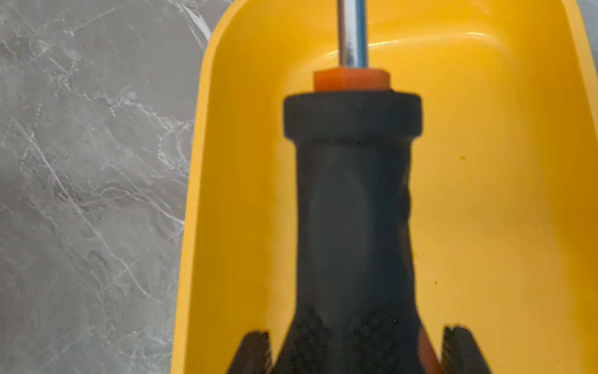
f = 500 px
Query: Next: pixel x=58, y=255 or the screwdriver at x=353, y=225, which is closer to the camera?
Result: Going with the screwdriver at x=353, y=225.
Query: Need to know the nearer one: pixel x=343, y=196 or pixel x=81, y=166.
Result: Pixel x=343, y=196 is closer.
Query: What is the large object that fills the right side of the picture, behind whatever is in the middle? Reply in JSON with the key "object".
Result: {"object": "yellow bin"}
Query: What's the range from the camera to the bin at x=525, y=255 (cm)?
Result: The depth is 22.6 cm.
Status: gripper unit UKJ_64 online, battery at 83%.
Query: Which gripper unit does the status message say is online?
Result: UKJ_64
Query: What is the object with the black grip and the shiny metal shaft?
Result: It is a screwdriver.
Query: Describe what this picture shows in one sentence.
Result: A screwdriver with a black and orange handle is seen close up over a yellow bin, which sits on a grey marbled surface.
